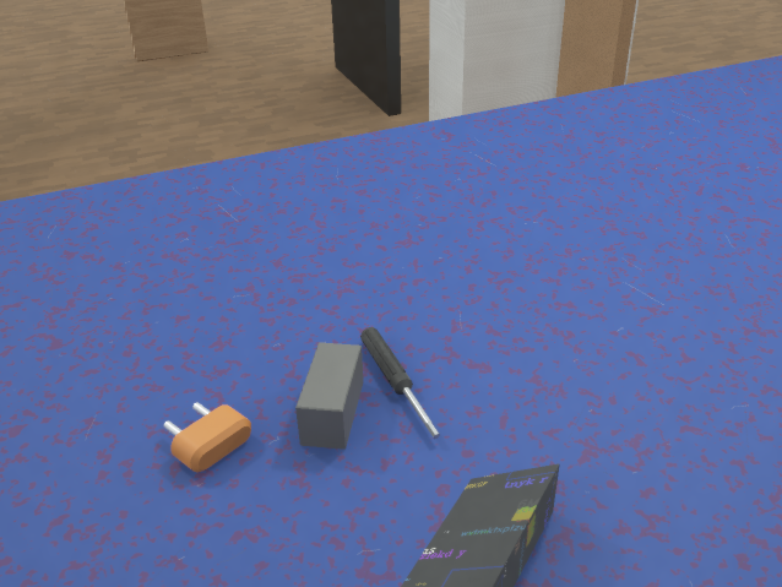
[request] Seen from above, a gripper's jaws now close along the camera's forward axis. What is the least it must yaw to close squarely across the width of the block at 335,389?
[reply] 81 degrees.
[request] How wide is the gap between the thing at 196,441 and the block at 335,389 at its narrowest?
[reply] 2.7 centimeters.
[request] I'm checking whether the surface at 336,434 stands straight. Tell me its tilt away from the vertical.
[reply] 0 degrees.
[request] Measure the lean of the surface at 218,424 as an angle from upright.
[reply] 89 degrees.
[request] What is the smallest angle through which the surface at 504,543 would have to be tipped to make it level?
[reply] 37 degrees.
